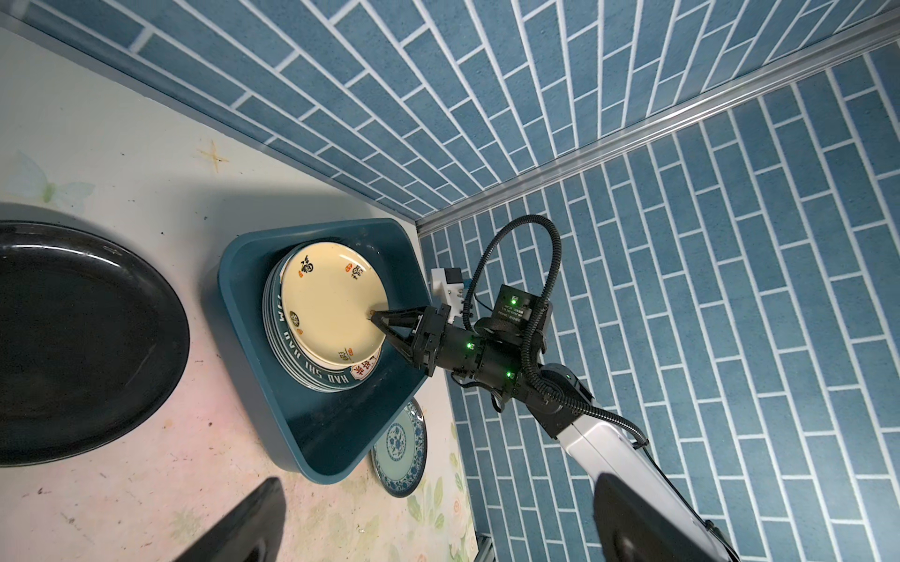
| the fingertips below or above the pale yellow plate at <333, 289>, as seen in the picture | Below |
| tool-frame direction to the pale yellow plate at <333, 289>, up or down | Down |
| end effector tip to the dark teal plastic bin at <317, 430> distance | 34.3 centimetres |
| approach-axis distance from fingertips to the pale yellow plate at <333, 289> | 32.0 centimetres |
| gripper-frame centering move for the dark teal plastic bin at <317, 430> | Left by 14.5 centimetres and down by 21.3 centimetres |
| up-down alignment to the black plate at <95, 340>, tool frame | Down by 3.7 centimetres |
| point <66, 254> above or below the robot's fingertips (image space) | Above |
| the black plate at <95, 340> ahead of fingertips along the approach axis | 14.2 centimetres |
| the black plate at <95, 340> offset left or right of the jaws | Left by 25.3 centimetres |
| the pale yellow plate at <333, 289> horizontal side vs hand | Left |
